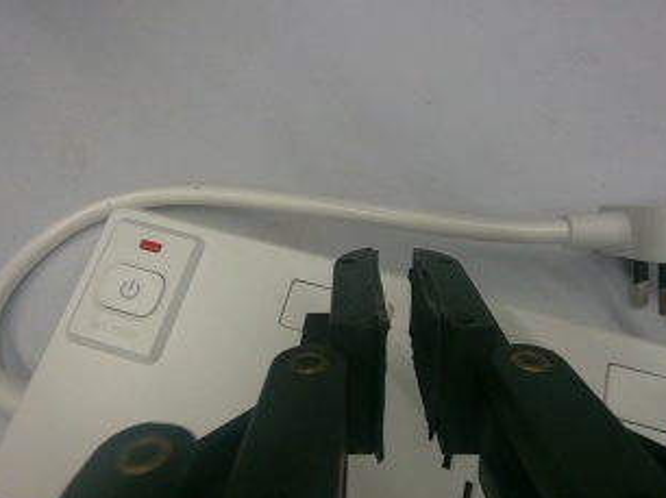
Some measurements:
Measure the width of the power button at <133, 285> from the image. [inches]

Approx. 0.5 inches

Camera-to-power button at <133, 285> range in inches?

Approx. 5.4 inches

